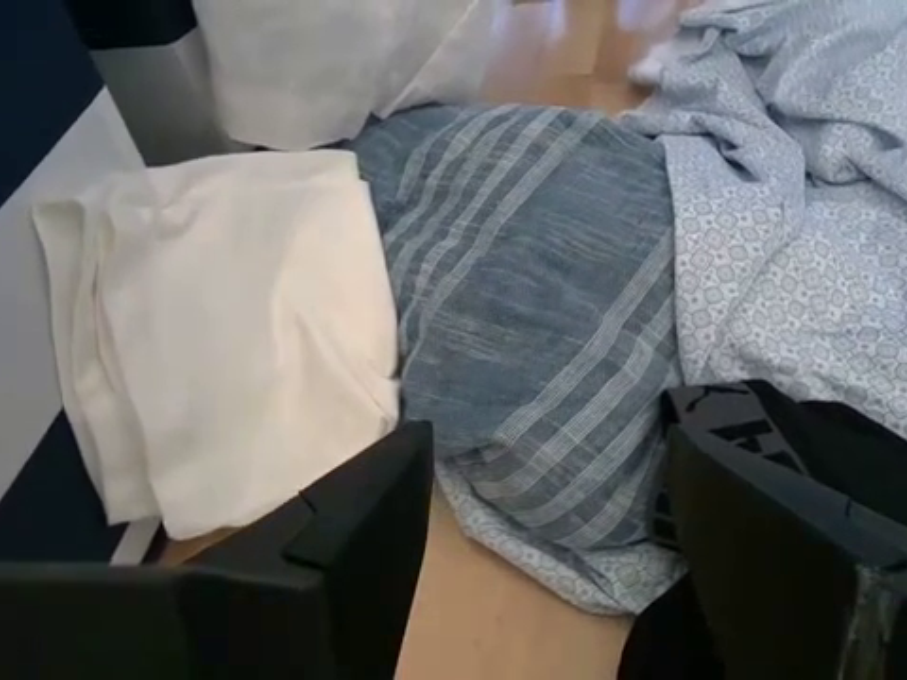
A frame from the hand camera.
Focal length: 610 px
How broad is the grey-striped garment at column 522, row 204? 0.106 meters
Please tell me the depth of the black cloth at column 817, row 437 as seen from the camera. 0.193 meters
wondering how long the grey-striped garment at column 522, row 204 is 0.222 meters
